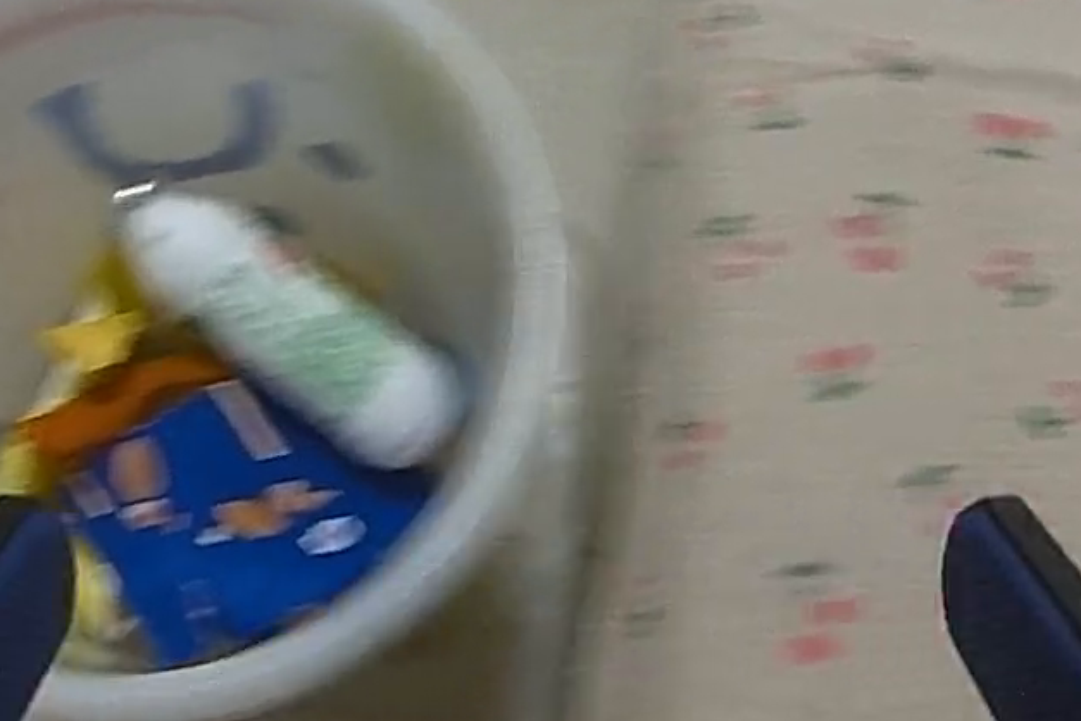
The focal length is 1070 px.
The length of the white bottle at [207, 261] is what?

12 cm.

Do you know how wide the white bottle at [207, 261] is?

4 cm.

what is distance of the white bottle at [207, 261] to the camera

30 cm.

